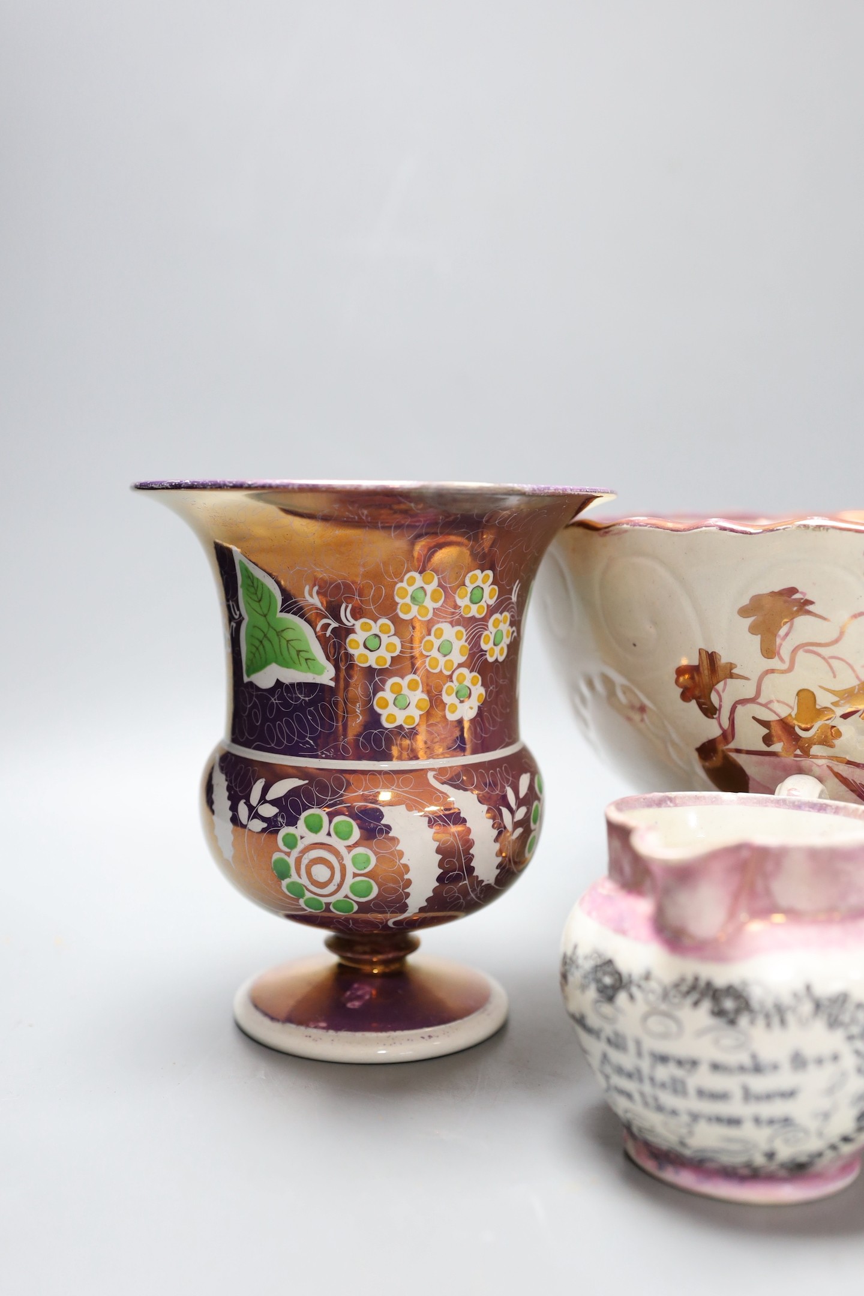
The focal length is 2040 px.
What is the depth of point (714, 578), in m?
0.634
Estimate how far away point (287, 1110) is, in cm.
59.8
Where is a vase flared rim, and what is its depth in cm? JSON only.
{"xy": [362, 485], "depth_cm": 56.5}
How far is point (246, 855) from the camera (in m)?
0.616
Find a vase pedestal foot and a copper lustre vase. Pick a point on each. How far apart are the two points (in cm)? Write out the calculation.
Vase pedestal foot: pixel (369, 1003), depth ≈ 64.9 cm
Copper lustre vase: pixel (371, 739), depth ≈ 60.3 cm
Offset across the image ≈ 8.6 cm
Depth offset = 64.9 − 60.3 = 4.6 cm
Distance = √(offset across the image² + depth offset²) = √(8.6² + 4.6²) = 9.8 cm
